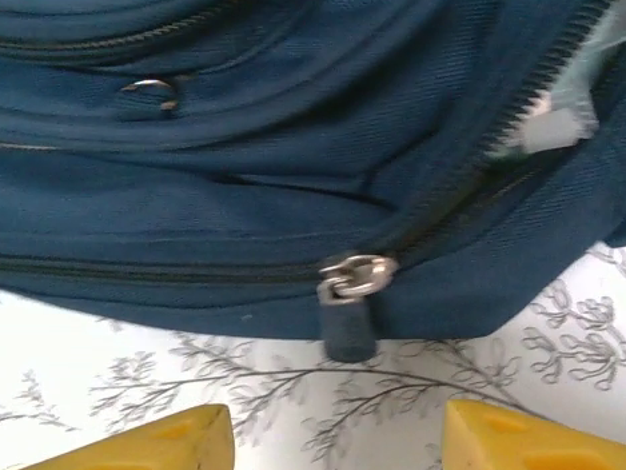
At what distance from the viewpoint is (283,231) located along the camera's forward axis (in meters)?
0.111

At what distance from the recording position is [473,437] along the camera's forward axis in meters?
0.075

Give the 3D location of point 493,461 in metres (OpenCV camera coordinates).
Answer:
(0.024, 0.030, 0.068)

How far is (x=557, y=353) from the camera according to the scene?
0.144 metres

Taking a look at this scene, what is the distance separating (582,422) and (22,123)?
156 mm

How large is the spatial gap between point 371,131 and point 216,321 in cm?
5.9

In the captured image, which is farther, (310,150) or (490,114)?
(310,150)

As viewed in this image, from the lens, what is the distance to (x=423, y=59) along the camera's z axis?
0.345ft

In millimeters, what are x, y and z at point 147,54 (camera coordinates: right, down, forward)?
(-32, -35, 100)

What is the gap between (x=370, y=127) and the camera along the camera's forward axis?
11.3cm

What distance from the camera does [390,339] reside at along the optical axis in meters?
0.139

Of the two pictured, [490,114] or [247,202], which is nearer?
[490,114]

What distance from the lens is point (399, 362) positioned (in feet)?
0.485

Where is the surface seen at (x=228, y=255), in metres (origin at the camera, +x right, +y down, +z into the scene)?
(-0.018, 0.004, 0.114)

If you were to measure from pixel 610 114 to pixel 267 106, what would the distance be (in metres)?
0.076

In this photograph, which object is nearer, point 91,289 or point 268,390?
point 91,289

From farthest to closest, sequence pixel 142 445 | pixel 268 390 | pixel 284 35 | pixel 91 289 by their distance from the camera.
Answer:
1. pixel 268 390
2. pixel 91 289
3. pixel 284 35
4. pixel 142 445

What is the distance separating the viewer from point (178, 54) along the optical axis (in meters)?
0.102

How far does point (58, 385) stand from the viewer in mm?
157

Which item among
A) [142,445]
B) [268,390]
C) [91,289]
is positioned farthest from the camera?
[268,390]

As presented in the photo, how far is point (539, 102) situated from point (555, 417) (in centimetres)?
9.2

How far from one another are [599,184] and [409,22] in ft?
0.180
